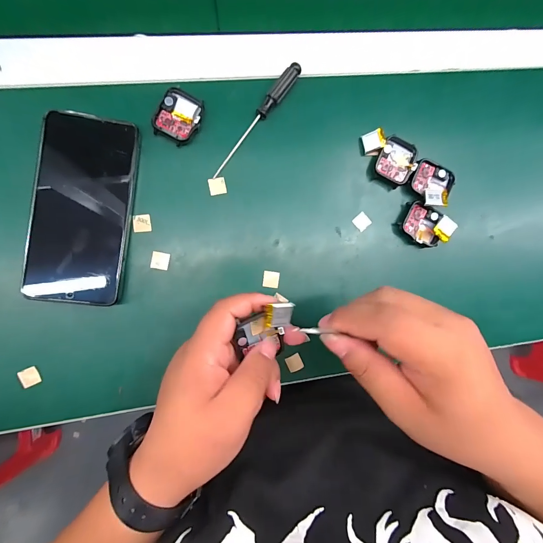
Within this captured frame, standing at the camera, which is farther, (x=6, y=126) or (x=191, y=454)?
(x=6, y=126)

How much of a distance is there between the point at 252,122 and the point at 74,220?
0.183 meters

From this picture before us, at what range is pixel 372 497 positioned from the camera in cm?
23.0

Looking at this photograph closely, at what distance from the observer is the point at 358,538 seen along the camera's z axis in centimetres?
20.6

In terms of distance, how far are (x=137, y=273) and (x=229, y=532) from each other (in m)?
0.212

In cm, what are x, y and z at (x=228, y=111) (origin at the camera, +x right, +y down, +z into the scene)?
(-4.0, -15.2, 29.5)

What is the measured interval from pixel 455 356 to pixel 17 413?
1.150 feet

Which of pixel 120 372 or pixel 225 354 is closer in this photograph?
pixel 225 354

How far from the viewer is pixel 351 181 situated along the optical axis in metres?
0.316

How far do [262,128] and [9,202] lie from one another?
0.798 ft

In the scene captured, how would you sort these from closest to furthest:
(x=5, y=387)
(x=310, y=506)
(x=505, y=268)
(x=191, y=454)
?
(x=191, y=454)
(x=310, y=506)
(x=5, y=387)
(x=505, y=268)

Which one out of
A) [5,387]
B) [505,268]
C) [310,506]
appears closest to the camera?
[310,506]

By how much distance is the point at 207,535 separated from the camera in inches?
8.19

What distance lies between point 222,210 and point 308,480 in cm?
24.2

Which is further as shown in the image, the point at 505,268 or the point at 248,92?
the point at 505,268

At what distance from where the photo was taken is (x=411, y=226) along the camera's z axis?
31.4 centimetres

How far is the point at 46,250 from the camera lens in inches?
10.45

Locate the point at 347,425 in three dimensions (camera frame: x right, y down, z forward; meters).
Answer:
(0.069, 0.140, 0.281)

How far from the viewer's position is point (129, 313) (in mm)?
287

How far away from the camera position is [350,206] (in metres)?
0.314

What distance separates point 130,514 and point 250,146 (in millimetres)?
301

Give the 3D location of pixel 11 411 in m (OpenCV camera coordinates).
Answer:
(-0.229, 0.124, 0.274)

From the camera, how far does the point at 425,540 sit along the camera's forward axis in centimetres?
19.6
